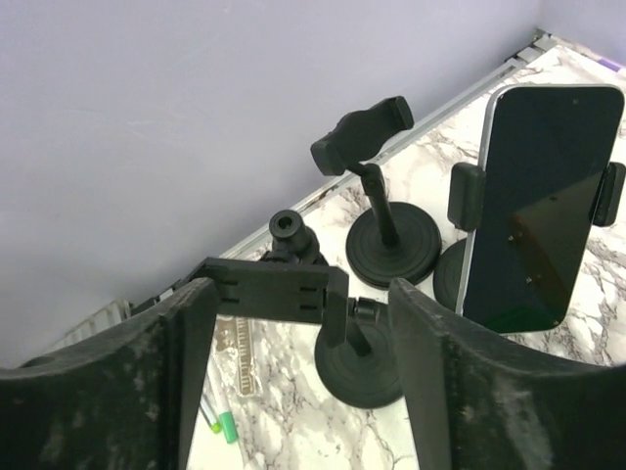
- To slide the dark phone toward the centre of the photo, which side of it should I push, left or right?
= right
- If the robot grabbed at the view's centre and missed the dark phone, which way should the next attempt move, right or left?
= right
